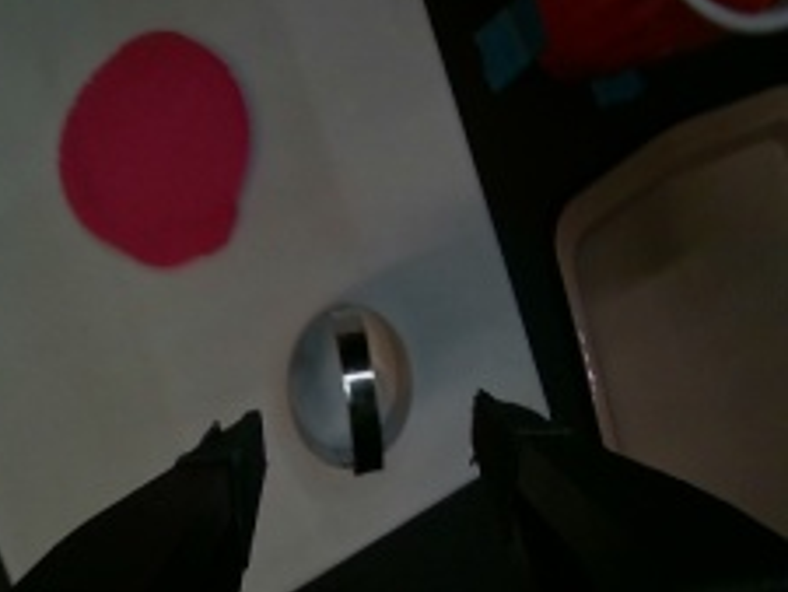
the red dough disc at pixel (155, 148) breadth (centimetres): 8.6
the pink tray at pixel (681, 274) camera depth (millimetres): 284
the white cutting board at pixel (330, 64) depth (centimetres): 26.5
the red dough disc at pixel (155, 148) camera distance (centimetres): 25.4
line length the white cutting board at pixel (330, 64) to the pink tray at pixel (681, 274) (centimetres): 19.8
